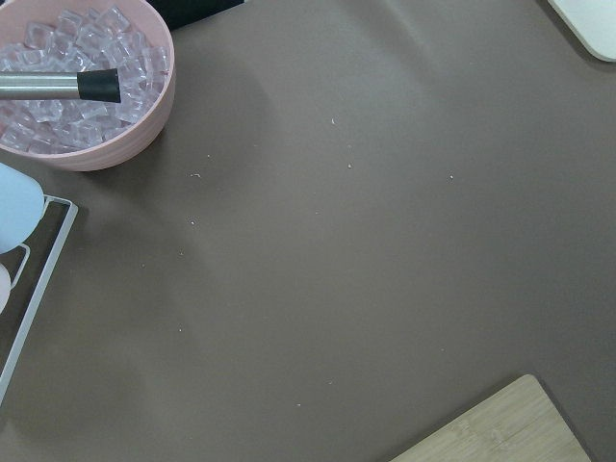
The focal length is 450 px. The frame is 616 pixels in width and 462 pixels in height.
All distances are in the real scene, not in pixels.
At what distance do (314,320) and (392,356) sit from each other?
0.08 meters

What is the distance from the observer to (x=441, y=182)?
1.611 feet

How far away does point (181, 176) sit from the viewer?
1.589 feet

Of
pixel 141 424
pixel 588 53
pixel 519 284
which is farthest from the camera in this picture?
pixel 588 53

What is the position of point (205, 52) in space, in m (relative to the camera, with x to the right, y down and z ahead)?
(-0.124, -0.218, 0.538)

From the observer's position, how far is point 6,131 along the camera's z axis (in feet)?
1.38

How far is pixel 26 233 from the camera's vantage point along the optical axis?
36.8 cm

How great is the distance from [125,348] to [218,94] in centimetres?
29.5

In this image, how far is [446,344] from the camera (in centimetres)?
43.5

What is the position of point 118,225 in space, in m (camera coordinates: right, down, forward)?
(-0.197, -0.008, 0.465)

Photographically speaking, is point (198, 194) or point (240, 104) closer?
point (198, 194)

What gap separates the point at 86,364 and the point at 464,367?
1.173 feet

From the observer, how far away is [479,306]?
448mm

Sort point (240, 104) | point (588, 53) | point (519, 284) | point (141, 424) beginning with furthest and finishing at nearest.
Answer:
point (588, 53) → point (240, 104) → point (519, 284) → point (141, 424)

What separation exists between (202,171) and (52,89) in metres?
0.16

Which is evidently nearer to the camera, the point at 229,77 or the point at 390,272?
the point at 390,272

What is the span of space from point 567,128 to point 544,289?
198 mm

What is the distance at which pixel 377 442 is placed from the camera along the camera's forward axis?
404 mm

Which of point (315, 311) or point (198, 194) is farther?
point (198, 194)

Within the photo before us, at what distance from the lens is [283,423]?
16.03 inches

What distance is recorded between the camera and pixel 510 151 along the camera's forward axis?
506mm

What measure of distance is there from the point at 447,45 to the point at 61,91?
1.424ft

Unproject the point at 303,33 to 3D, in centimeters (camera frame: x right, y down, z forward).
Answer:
(-0.6, -24.7, 55.1)
